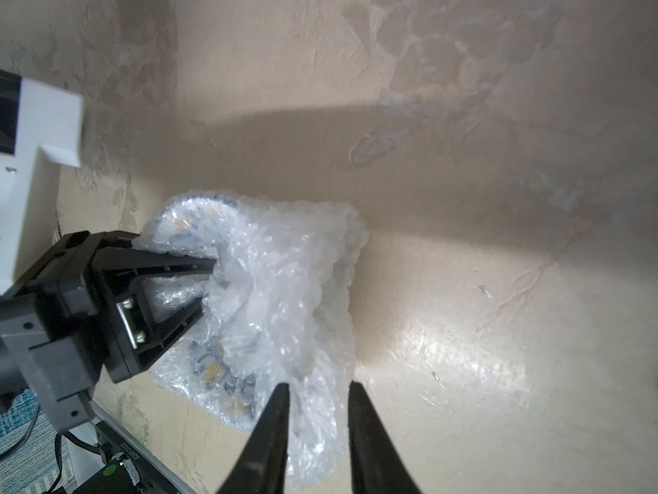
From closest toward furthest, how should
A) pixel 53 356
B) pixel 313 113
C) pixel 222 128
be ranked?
pixel 53 356, pixel 313 113, pixel 222 128

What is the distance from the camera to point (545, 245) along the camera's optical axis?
0.394ft

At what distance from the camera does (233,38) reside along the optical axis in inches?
6.65

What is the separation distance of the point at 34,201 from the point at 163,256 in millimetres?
57

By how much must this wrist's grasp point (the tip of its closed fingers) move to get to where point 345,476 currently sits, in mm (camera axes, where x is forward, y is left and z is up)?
(110, -15, -108)

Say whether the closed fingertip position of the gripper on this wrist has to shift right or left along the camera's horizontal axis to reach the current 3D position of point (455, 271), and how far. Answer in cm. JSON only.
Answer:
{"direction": "right", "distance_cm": 6.5}

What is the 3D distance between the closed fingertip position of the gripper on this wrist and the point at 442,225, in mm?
93

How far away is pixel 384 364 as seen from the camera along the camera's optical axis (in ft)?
0.554

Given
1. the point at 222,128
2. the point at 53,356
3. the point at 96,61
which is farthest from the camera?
the point at 96,61

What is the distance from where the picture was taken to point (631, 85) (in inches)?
3.89

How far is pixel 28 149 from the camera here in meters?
0.115

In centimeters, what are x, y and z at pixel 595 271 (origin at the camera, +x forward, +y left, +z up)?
(11.4, -10.6, -0.9)

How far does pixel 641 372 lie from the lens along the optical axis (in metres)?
0.115

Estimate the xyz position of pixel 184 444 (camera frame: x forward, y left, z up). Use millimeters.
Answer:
(320, 171, -217)

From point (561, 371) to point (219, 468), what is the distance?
1.060 feet

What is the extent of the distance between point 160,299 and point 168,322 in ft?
0.048

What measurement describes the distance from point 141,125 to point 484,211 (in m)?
0.265

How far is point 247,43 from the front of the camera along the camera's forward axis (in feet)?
0.541

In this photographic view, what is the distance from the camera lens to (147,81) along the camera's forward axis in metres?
0.215

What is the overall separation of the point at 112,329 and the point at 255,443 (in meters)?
0.117

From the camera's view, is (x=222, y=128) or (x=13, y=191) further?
(x=222, y=128)

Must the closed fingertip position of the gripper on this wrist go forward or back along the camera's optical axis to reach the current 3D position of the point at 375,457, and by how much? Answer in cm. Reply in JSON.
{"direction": "back", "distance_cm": 3.0}

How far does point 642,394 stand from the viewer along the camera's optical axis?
11.6cm

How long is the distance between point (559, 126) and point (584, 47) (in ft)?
0.080

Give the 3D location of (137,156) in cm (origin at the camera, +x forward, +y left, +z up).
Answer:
(24.2, 17.2, 7.6)

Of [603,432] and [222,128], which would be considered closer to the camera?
[603,432]
